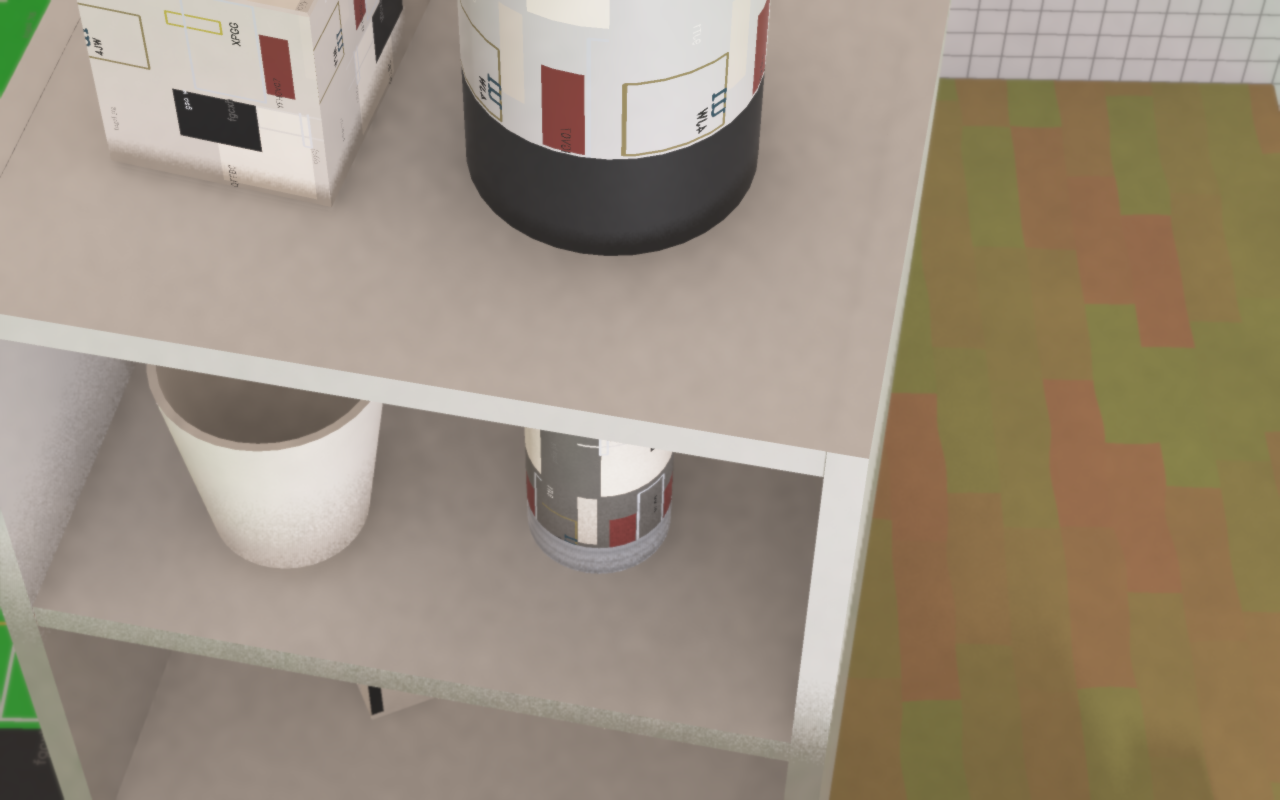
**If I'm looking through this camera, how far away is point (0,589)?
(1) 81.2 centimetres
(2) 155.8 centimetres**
1

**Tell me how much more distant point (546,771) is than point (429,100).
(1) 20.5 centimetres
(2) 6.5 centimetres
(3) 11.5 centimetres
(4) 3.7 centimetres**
1

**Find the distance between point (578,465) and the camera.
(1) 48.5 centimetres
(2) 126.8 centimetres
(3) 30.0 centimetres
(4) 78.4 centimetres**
4

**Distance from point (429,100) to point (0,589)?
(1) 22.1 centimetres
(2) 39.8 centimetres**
1

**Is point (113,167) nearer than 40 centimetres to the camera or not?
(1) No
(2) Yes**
1

